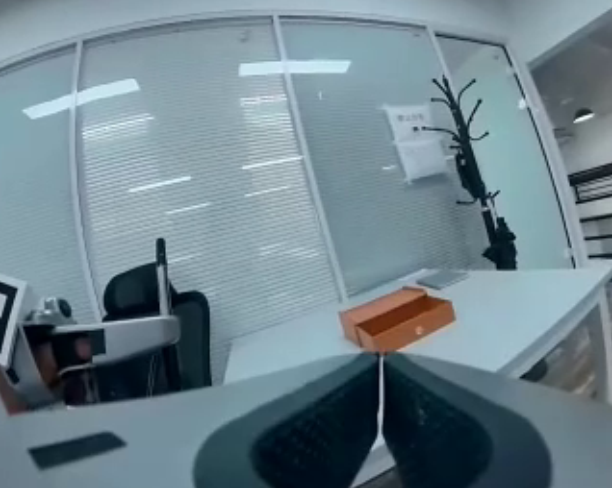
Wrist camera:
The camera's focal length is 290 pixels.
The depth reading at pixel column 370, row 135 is 1.51 m.
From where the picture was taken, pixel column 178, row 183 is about 1.32 m away.
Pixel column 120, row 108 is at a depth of 1.28 m.
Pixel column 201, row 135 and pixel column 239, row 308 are 0.82 m apart.
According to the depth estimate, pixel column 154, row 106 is 1.31 m from the camera.
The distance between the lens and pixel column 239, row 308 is 1.34 m.
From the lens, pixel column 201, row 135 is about 1.35 m away.
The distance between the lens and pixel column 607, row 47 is 2.01 m.
